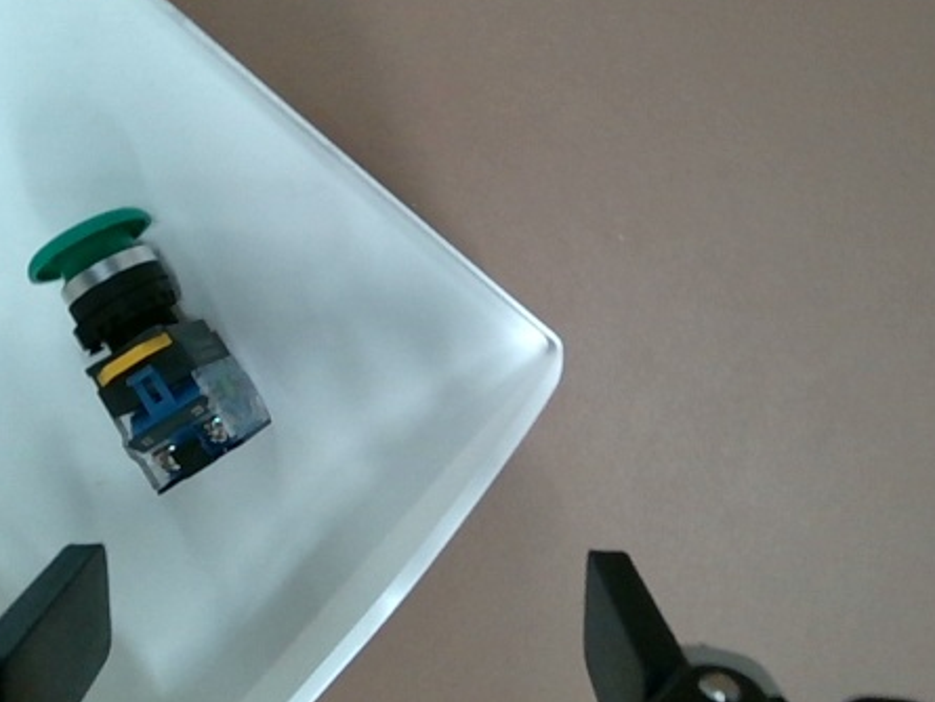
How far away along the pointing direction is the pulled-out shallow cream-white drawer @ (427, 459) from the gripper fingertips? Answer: 9.1 centimetres
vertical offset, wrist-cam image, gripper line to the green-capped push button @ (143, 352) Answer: Up by 3.0 centimetres
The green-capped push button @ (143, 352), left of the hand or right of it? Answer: Left
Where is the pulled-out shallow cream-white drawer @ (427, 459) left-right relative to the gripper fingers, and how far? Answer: Right by 1.8 centimetres
